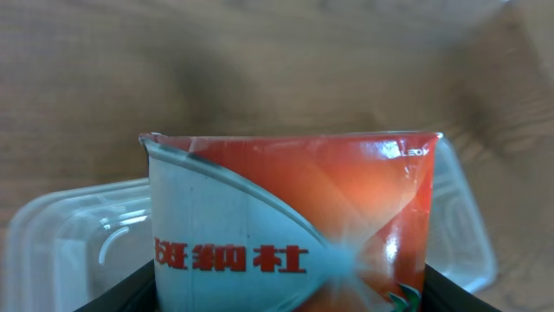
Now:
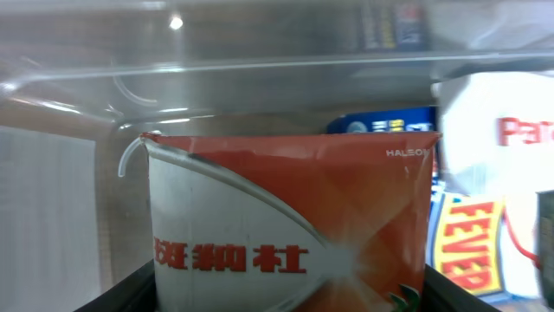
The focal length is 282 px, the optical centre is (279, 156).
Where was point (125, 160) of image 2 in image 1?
[101, 255]
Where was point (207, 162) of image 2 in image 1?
moved
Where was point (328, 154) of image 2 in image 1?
moved
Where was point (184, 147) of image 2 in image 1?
moved
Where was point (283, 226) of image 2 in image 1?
moved
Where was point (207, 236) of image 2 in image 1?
moved
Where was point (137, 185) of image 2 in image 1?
[111, 270]
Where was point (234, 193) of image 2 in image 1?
moved
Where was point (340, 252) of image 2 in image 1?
moved
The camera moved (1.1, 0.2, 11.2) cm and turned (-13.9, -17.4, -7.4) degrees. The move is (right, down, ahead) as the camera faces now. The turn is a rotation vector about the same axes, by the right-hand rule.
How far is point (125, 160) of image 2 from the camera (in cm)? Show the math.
Match in image 1: (101, 255)
Lens distortion: small
Without the rotation = (101, 255) rotated by (13.9, 17.4, 7.4) degrees = (204, 161)
Disparity in x = 204 − 125 = 79 px
Pixels from centre = 204 − 279 = -75 px
Depth = (focal length × move right − pixels from centre × move ahead) / disparity = (282 × 1.1 − (-75) × 11.2) / 79 = (310.2 − (-840)) / 79 = 1150.2 / 79 = 14.6 cm
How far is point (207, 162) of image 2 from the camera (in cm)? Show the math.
Match in image 1: it moved, so can't triangulate
Estimated depth ≈ 6.1 cm
